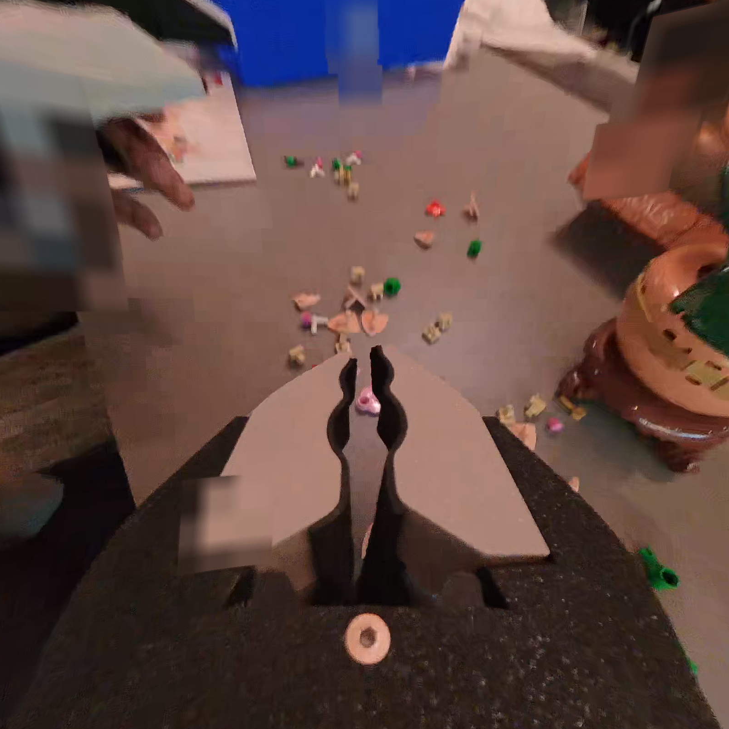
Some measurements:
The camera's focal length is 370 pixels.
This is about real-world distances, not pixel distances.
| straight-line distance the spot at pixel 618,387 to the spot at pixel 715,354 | 0.05 meters |
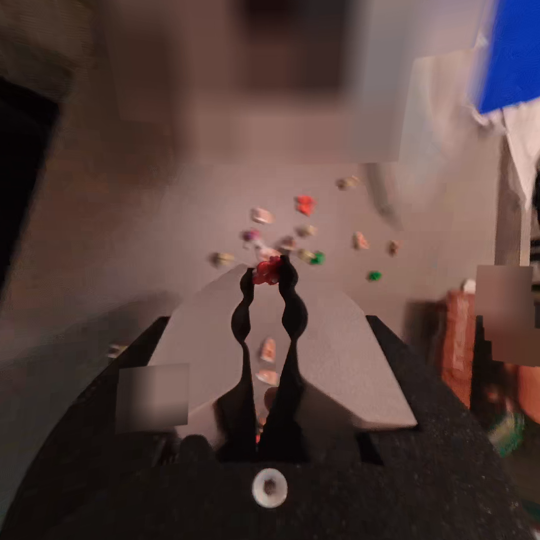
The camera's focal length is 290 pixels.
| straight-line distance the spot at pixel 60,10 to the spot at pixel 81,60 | 0.92 meters |
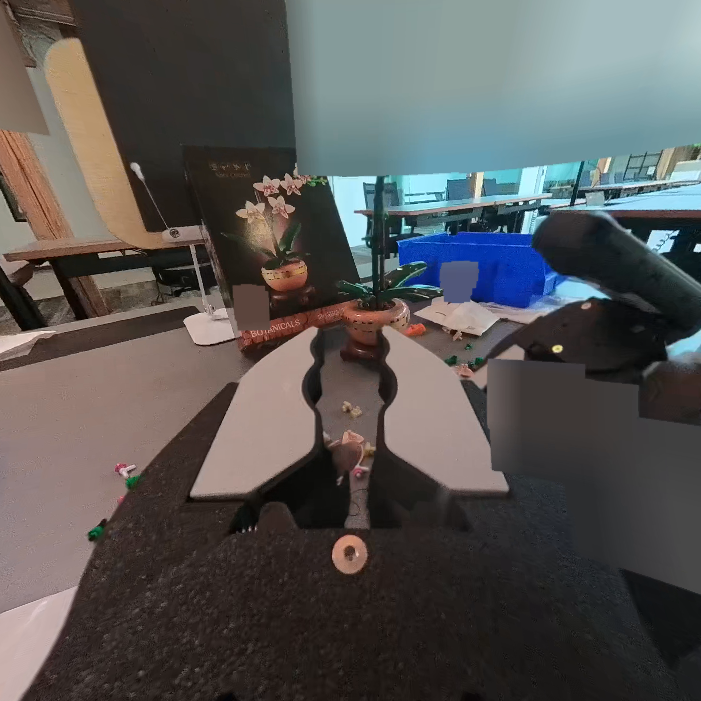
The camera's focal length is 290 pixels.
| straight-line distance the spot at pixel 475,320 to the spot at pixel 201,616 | 0.47 meters |
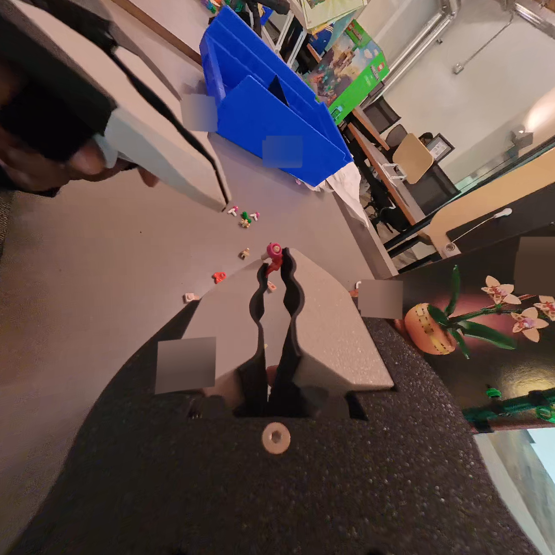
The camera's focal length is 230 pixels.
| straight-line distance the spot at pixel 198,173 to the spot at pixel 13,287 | 0.14 meters |
